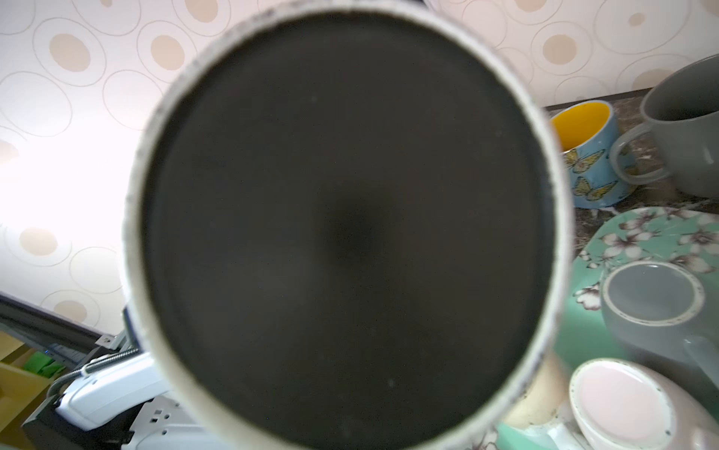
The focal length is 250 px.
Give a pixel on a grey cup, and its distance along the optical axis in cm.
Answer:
[653, 295], 19.1 cm

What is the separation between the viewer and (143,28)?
0.477 meters

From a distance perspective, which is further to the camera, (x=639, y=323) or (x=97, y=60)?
(x=97, y=60)

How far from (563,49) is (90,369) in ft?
2.742

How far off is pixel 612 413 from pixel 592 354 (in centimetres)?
13.0

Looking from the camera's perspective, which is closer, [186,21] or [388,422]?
[388,422]

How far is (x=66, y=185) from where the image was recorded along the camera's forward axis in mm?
497

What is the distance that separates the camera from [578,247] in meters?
0.350

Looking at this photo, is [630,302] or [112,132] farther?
[112,132]

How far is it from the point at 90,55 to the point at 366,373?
0.723 meters

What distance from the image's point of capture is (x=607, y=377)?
0.184 metres

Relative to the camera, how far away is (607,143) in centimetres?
29.6

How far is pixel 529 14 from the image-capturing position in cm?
46.0

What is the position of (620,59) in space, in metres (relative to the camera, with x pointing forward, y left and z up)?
(0.417, -0.437, 0.255)

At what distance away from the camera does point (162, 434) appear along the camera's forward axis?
321 mm

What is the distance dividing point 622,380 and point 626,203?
0.265 m

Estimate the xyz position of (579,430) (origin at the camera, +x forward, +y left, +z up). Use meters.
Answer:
(0.216, -0.191, -0.166)

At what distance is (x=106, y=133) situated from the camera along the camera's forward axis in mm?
497
